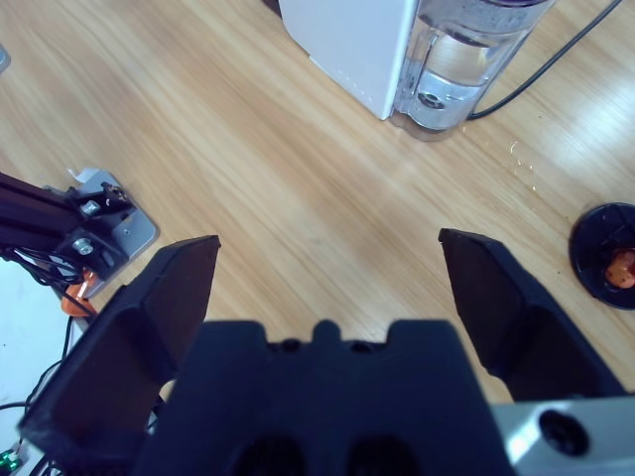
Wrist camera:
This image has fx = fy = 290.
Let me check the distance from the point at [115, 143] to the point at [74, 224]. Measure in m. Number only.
0.125

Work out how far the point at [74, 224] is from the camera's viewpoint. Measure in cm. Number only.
28.8

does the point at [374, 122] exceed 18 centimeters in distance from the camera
Yes.

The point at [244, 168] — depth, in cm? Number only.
34.1

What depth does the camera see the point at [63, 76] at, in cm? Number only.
37.8

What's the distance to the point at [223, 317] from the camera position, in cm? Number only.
31.6

